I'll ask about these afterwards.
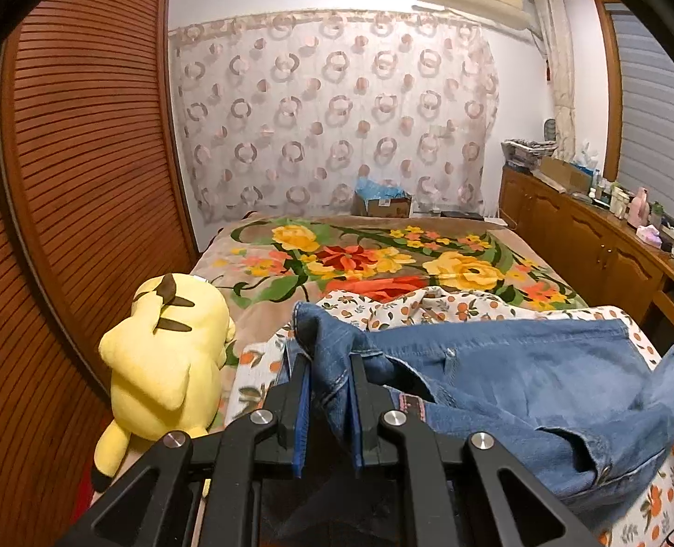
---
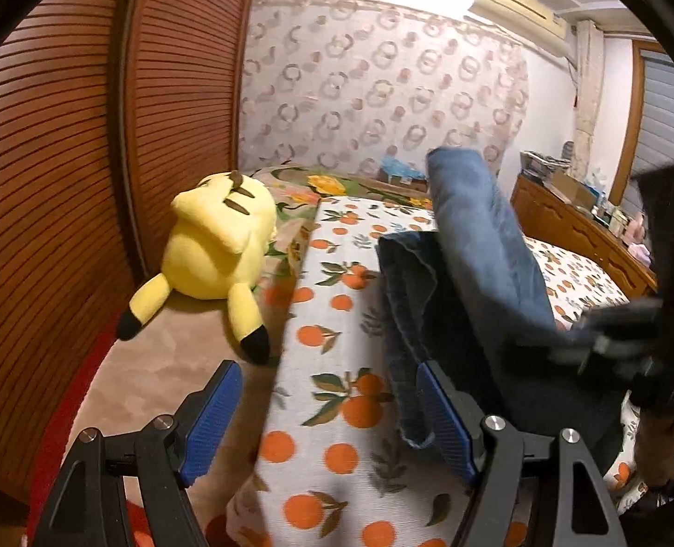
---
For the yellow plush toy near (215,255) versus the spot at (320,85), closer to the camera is the yellow plush toy near (215,255).
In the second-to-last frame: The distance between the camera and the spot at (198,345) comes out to 488 millimeters.
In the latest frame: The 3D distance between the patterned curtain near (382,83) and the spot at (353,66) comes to 233 millimeters.
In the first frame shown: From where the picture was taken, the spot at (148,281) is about 519 millimeters away.
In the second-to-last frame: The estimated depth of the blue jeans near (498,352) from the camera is 256 millimeters.
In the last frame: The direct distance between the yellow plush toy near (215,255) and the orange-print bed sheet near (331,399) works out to 402 millimeters.
